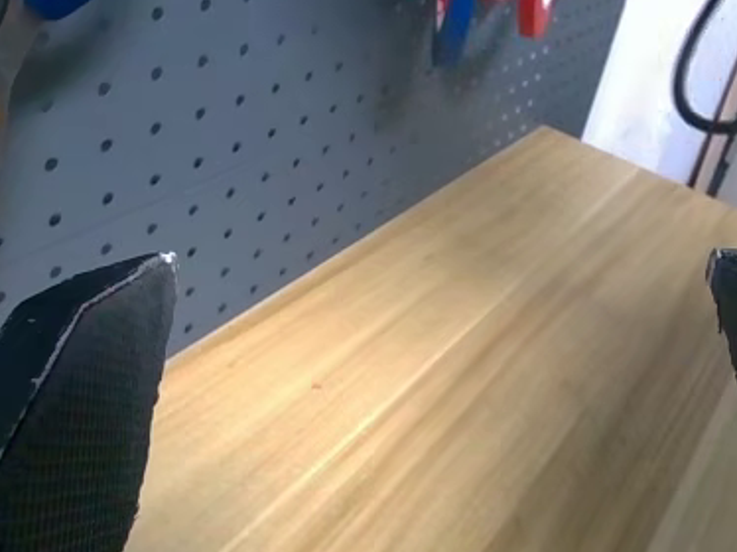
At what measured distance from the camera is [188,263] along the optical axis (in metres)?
0.368

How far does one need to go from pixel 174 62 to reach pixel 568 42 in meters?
0.453

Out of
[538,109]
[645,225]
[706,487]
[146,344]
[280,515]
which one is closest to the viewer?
[146,344]

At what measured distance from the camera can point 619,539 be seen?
14.14 inches

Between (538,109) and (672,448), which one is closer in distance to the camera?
(672,448)

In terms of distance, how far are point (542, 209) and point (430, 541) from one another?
306mm

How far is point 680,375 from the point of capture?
1.487 feet

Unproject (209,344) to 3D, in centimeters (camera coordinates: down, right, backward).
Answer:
(3.6, -8.3, -40.6)

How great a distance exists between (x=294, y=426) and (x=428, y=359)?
0.294 ft

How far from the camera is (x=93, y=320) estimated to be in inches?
3.10

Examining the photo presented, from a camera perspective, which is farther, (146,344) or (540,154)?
(540,154)

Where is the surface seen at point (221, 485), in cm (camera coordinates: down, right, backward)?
(9.1, -6.4, -34.0)

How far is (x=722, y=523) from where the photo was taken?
37.6 centimetres

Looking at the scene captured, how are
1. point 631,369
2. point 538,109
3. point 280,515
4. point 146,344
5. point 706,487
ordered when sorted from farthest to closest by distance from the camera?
point 538,109
point 631,369
point 706,487
point 280,515
point 146,344

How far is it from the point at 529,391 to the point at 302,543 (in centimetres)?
15.5

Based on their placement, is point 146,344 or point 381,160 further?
point 381,160

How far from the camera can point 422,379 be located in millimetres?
413

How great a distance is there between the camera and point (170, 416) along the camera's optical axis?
0.364 m

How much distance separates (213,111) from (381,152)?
0.160m

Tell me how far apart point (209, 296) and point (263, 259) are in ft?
0.130

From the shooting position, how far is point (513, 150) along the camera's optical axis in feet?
2.127

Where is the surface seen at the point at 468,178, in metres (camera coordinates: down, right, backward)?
(-0.074, 0.075, -0.593)

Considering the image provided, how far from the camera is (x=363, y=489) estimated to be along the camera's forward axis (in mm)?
352
